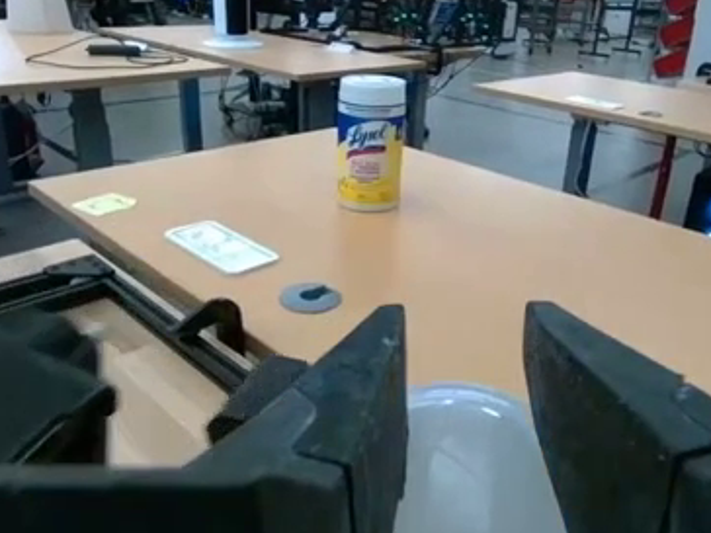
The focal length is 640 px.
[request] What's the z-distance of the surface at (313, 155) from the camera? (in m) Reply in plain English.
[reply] Measured from the camera, the surface at (313, 155) is 1.28 m away.
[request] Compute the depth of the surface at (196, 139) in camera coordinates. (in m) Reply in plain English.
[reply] The surface at (196, 139) appears at a camera distance of 3.25 m.
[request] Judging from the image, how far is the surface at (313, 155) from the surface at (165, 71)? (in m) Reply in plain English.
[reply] distance from the surface at (313, 155) to the surface at (165, 71) is roughly 0.88 m
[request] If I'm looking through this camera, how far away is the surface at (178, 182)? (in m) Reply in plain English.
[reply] From the viewpoint of this photo, the surface at (178, 182) is 1.11 m away.
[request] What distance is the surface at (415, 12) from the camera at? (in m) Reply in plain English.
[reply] The surface at (415, 12) appears at a camera distance of 3.25 m.
